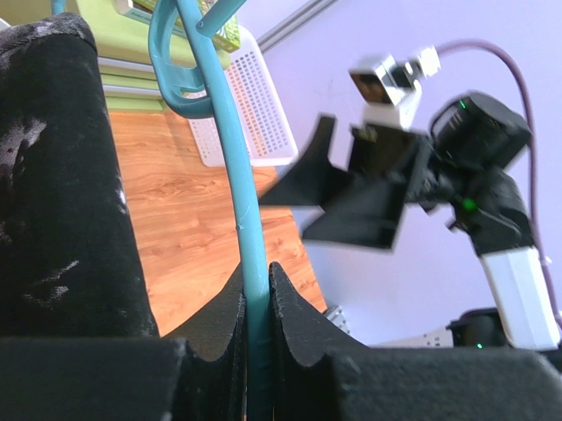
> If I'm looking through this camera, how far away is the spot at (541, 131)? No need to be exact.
76 cm
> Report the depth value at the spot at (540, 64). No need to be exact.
75 cm
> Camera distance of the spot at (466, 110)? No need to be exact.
36 cm
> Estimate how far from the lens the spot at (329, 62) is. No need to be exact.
94 cm
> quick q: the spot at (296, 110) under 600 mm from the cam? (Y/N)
N
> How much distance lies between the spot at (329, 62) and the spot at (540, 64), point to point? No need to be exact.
43 cm
